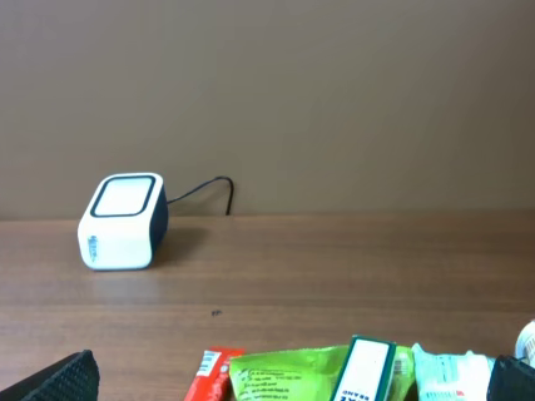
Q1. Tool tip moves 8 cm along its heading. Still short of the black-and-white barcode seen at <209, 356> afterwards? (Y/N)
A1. Y.

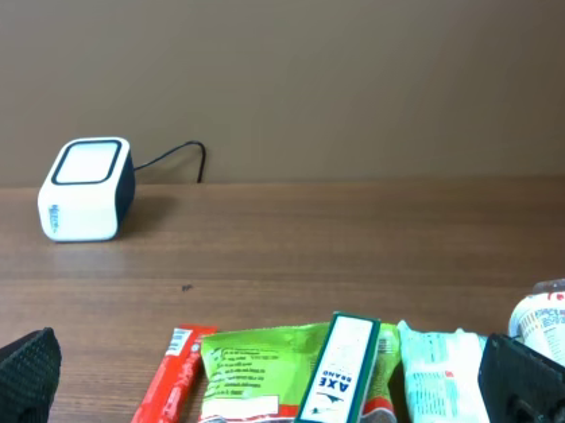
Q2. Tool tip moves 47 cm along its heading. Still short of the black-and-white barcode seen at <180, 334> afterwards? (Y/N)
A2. N.

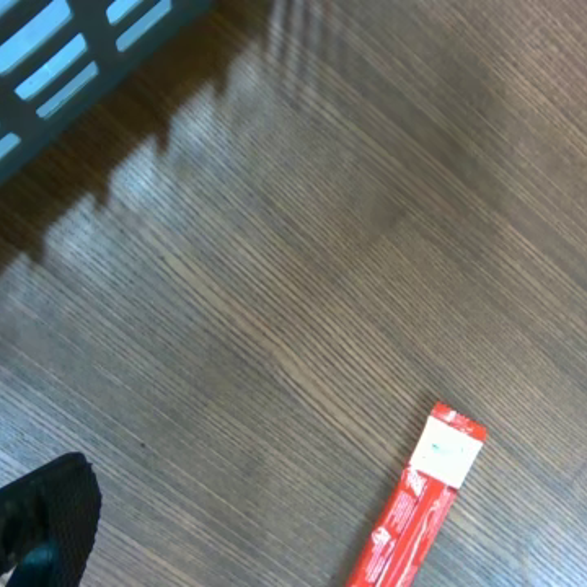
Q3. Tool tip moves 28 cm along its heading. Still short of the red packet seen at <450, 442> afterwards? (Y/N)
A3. N.

